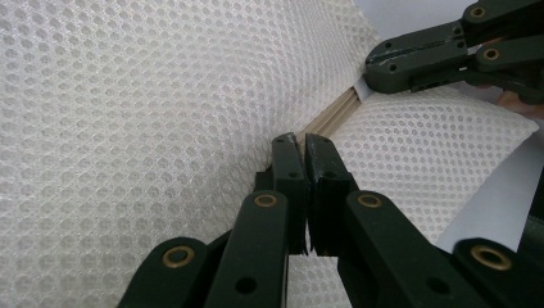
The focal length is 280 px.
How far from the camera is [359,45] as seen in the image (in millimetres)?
150

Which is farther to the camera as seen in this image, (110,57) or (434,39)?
(434,39)

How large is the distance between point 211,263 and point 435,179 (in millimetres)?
115

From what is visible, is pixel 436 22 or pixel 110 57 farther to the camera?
pixel 436 22

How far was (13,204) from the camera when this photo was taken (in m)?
0.085

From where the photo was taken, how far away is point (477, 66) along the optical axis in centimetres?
11.6

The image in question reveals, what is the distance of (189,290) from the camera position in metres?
0.051

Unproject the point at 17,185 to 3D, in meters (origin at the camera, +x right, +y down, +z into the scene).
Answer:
(-0.080, 0.010, 0.086)

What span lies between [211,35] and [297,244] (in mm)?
91

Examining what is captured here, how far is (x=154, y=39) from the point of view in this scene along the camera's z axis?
0.360ft

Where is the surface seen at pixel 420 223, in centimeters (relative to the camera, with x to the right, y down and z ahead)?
(6.8, 3.2, 12.8)

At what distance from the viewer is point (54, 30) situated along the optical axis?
9.6 centimetres

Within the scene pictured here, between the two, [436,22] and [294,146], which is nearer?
[294,146]

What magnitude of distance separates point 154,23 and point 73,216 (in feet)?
0.252

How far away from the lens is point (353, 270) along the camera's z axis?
0.073m

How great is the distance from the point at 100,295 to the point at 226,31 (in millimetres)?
111

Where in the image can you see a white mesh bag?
[128,128]

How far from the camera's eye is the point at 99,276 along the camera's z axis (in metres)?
0.092
